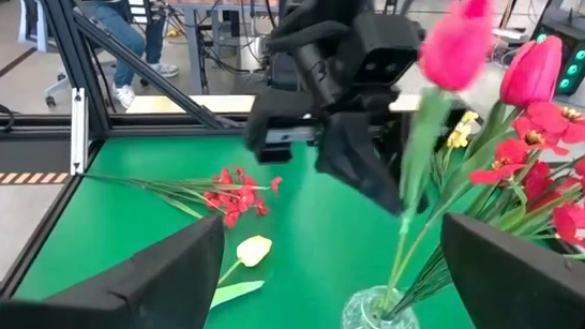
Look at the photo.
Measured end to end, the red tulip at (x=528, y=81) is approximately 4.3 centimeters.
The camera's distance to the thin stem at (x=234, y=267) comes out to 45.5 centimeters.
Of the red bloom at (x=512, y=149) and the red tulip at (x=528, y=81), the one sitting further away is the red tulip.
